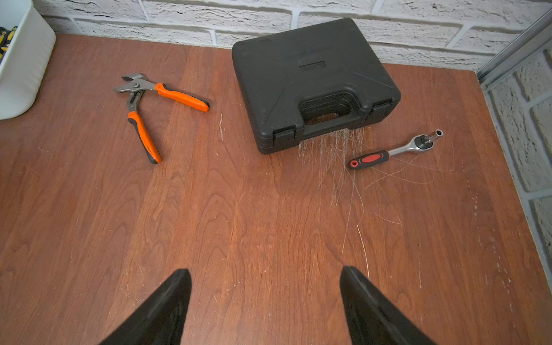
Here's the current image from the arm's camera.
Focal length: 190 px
Q1. Lining up with the pliers at [139, 84] — what's the left/right and up/down move for the gripper?
A1. Left 25 cm / up 6 cm.

Q2. How far ahead along the tool axis is the case at [317, 85] from the TCP?
A2. 26 cm.

Q3. Which way is the case at [317, 85], left or right of the gripper jaws?
A3. Right.

Q4. How far in the gripper's pointing direction does the pliers at [139, 84] lie beyond the fingertips?
A4. 33 cm.

